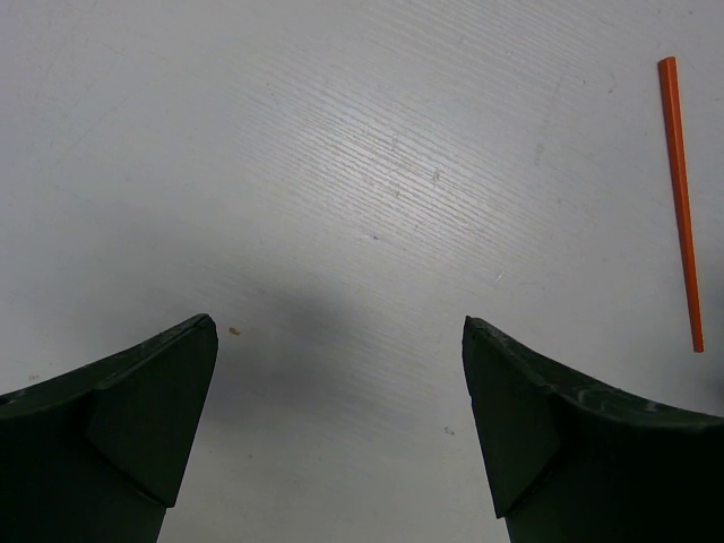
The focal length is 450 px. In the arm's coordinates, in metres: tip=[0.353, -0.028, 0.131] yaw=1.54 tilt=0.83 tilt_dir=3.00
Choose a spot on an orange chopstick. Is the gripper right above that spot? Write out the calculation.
Orange chopstick: pixel (668, 67)
Going straight down, the gripper lands at: (321, 291)
Gap right in the image ≈ 0.205 m
Gap up in the image ≈ 0.135 m
Image right, in the arm's axes = (cos(yaw), sin(yaw)) = (cos(1.54), sin(1.54)) = (0.031, 1.000)
Image up, in the arm's axes = (-sin(yaw), cos(yaw)) = (-1.000, 0.031)
Move = gap right · image right + gap up · image up = 0.205 · (0.031, 1.000) + 0.135 · (-1.000, 0.031) = (-0.129, 0.209) m
Target = tip + move = (0.353, -0.028) + (-0.129, 0.209) = (0.224, 0.181) m
Distance to move = √((-0.129)² + 0.209²) = 0.246 m
Lined up (within 0.02 m)? 0.246 ≥ 0.02, so no
